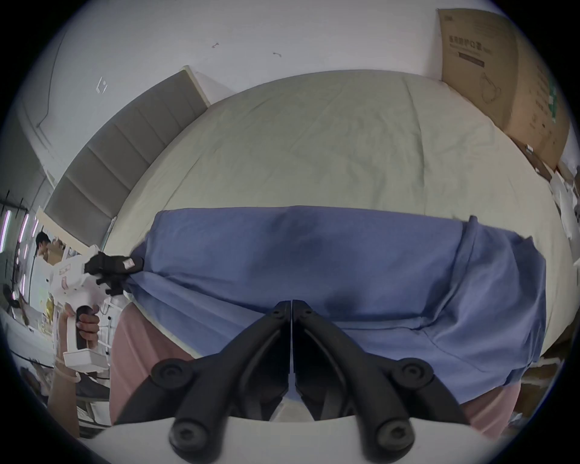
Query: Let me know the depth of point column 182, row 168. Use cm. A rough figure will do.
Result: 40
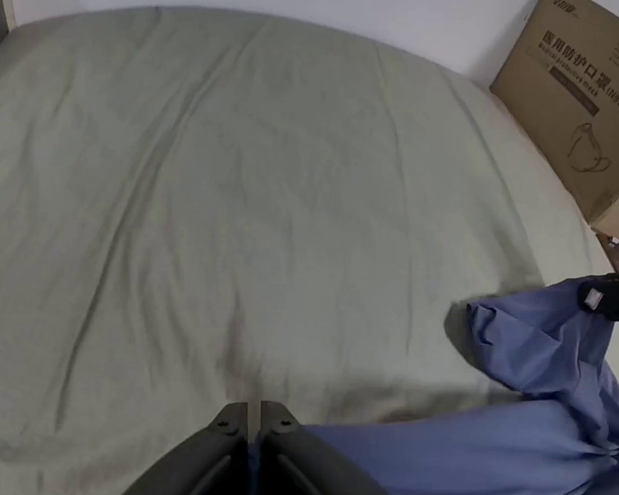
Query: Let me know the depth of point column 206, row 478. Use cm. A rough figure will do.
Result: 6
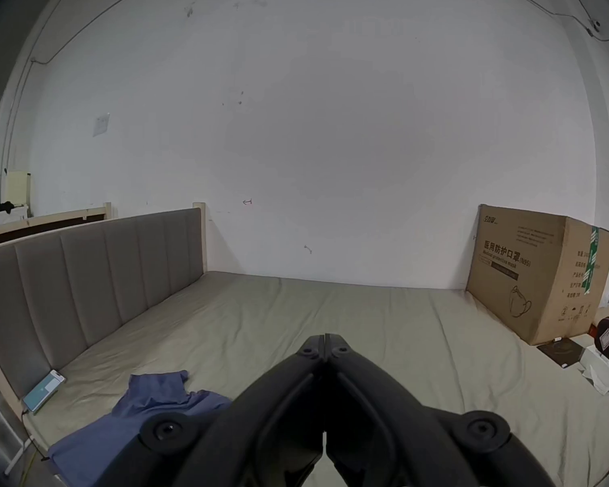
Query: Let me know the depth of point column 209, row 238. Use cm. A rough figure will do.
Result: 123
